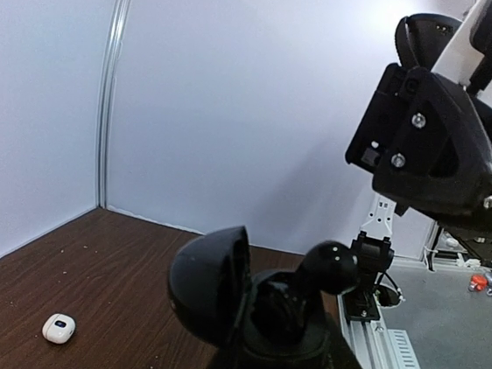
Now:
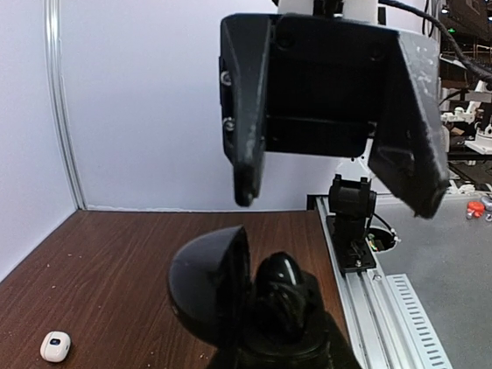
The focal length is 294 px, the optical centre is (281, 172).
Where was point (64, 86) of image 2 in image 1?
[115, 87]
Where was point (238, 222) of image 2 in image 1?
[255, 256]
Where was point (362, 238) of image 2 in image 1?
[371, 291]
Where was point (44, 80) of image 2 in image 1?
[97, 76]
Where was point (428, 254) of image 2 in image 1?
[429, 316]
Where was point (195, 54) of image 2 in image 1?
[248, 90]
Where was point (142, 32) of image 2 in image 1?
[202, 57]
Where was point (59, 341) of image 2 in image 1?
[64, 324]
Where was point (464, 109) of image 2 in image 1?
hidden
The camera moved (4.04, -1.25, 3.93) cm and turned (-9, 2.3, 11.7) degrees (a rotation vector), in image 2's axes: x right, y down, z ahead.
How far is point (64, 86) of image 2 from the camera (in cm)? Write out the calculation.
Match in image 1: (115, 87)
Lens distortion: too large to triangulate
Depth by eye ~ 66.5 cm
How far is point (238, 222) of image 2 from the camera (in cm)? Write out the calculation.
Match in image 1: (255, 256)
Lens distortion: small
With the camera's turn undone = (255, 256) rotated by (9, -2.3, -11.7) degrees = (257, 213)
Parallax in x = 257 - 238 = 19 px
Pixels from centre = 257 - 281 = -24 px
Depth = (focal length * move right - pixels from centre * move ahead) / parallax = (294 * 4.04 - (-24) * 3.93) / 19 = (1187.76 - (-94.32)) / 19 = 1282.08 / 19 = 67.5 cm
